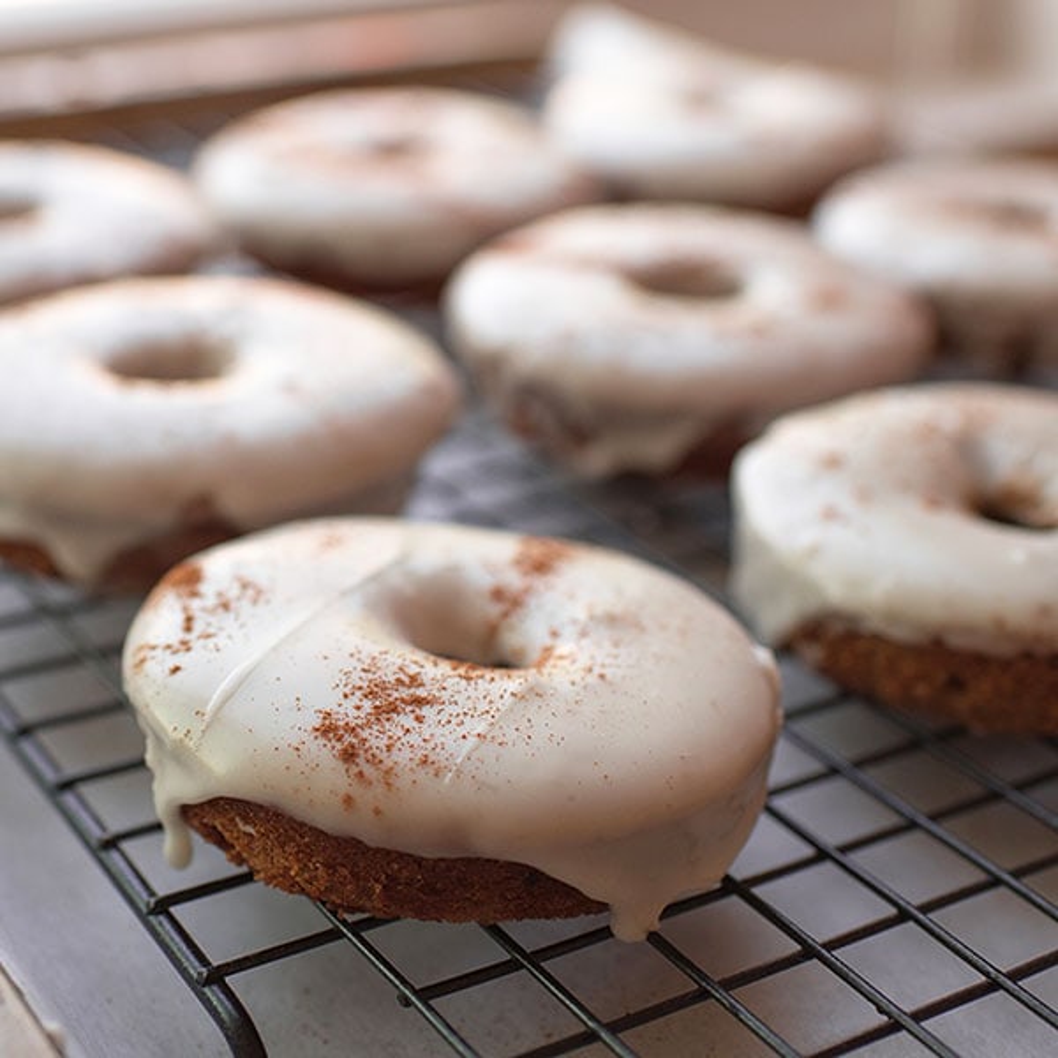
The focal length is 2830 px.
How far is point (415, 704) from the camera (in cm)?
33.8
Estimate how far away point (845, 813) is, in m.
0.385
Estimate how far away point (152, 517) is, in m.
0.406
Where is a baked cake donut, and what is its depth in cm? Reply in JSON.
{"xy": [452, 720], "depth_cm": 33.6}
